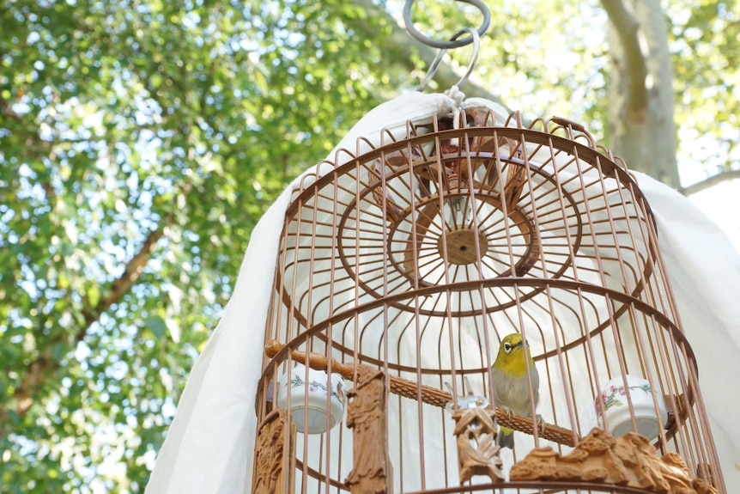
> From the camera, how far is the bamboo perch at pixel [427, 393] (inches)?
40.0 inches
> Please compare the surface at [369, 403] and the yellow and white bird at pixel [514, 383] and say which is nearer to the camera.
the surface at [369, 403]
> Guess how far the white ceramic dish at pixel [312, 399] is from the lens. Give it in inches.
38.6 inches
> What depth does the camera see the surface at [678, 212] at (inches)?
43.1 inches
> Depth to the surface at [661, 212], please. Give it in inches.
43.3 inches
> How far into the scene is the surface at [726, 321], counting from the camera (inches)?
40.1 inches
